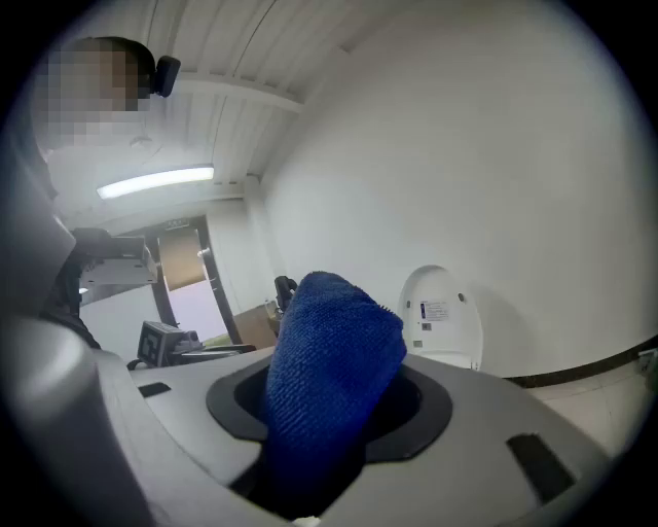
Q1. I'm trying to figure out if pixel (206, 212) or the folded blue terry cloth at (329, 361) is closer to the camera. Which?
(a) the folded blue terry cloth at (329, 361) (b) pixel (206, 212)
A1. a

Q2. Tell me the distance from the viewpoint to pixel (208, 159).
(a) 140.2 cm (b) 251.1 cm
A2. a

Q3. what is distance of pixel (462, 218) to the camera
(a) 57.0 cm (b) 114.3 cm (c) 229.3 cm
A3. a

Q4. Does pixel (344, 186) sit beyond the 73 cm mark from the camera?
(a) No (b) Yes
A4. b

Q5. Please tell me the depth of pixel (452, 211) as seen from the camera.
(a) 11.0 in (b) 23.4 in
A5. b

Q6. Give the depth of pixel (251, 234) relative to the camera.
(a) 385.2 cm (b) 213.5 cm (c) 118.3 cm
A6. b

